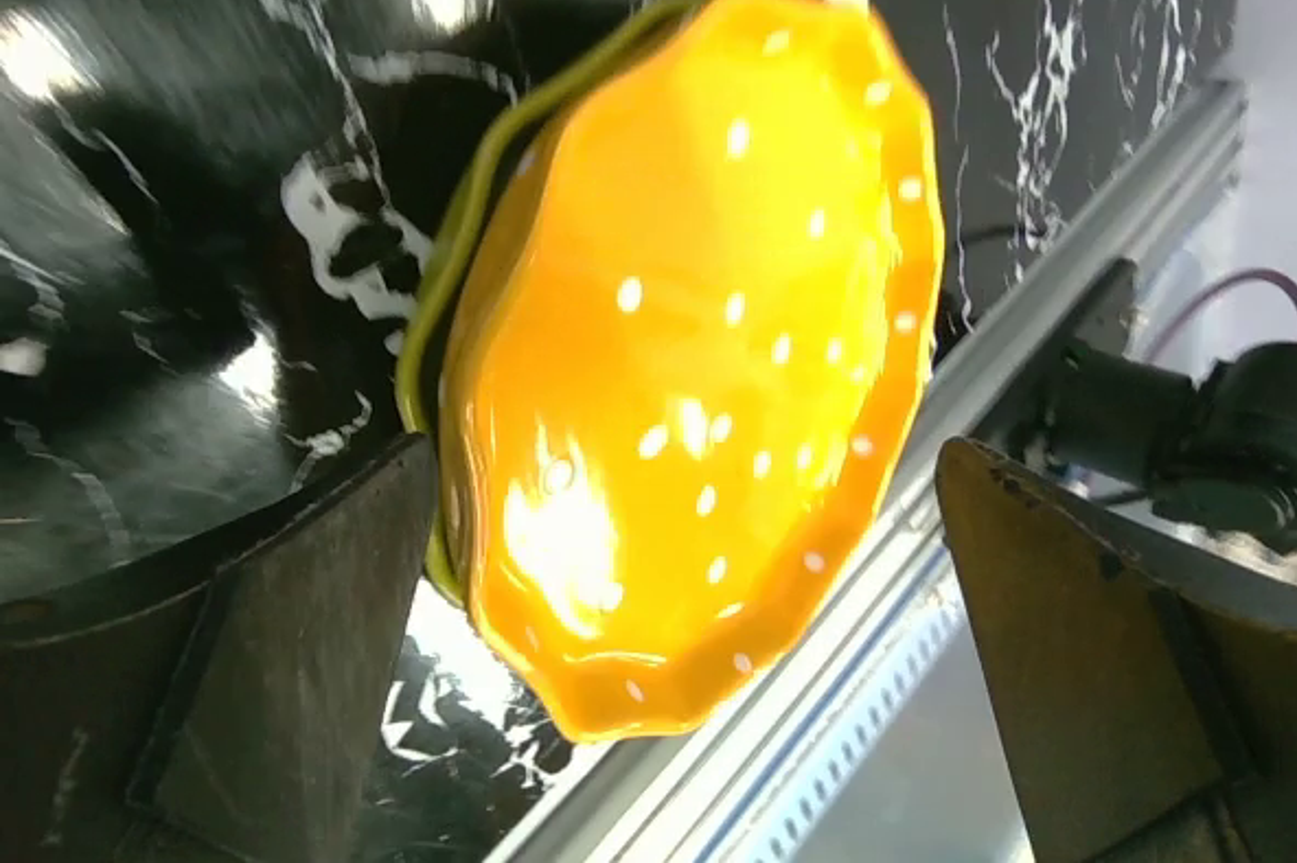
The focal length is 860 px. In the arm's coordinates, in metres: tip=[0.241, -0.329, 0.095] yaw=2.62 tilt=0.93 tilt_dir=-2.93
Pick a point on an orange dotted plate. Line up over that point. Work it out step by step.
Orange dotted plate: at (689, 360)
Spot straight below the gripper: (538, 388)
Gap right in the image ≈ 0.050 m
Gap up in the image ≈ -0.005 m (as if seen from straight overhead; perspective puts the point's pixel above the landing spot)
Image right, in the arm's axes = (cos(yaw), sin(yaw)) = (cos(2.62), sin(2.62)) = (-0.867, 0.498)
Image up, in the arm's axes = (-sin(yaw), cos(yaw)) = (-0.498, -0.867)
Move = gap right × image right + gap up × image up = 0.050 × (-0.867, 0.498) + (-0.005) × (-0.498, -0.867) = (-0.041, 0.029) m
Goal = tip + move = (0.241, -0.329) + (-0.041, 0.029) = (0.200, -0.300) m
Length of the move = √((-0.041)² + 0.029²) = 0.050 m
Lined up already (within 0.02 m)? 0.050 ≥ 0.02, so no
